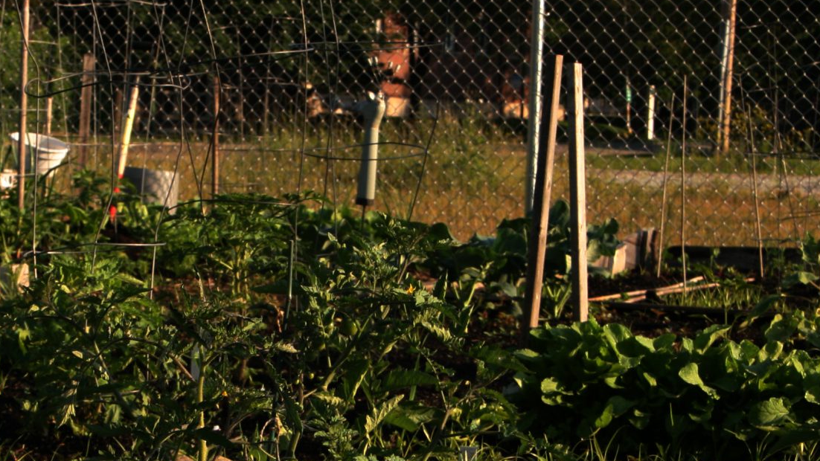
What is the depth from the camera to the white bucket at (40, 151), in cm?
906.2
